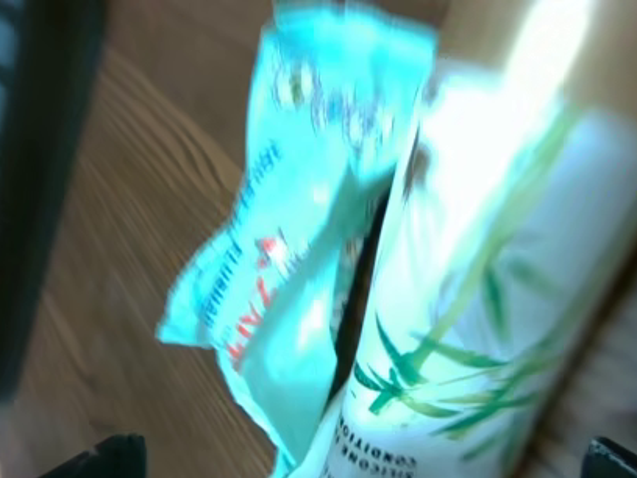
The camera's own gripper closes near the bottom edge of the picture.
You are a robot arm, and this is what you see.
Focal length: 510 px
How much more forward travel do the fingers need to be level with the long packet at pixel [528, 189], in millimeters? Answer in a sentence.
Along the gripper's pointing direction, the long packet at pixel [528, 189] lies ahead of the fingertips by 11 mm.
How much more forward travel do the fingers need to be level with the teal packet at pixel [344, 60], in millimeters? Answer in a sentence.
Along the gripper's pointing direction, the teal packet at pixel [344, 60] lies ahead of the fingertips by 70 mm.
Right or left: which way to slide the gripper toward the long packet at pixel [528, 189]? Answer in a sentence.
The lateral correction needed for the long packet at pixel [528, 189] is to the right.
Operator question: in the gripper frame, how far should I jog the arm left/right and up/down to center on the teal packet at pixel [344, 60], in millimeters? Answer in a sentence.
The in-plane displacement from the gripper axis to the teal packet at pixel [344, 60] amounts to 4 mm left and 68 mm up.
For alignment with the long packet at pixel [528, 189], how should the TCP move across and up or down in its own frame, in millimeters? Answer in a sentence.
The sideways and vertical offset from the gripper's axis to the long packet at pixel [528, 189] is 28 mm right and 50 mm up.
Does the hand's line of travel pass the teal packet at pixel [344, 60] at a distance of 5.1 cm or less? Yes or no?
no
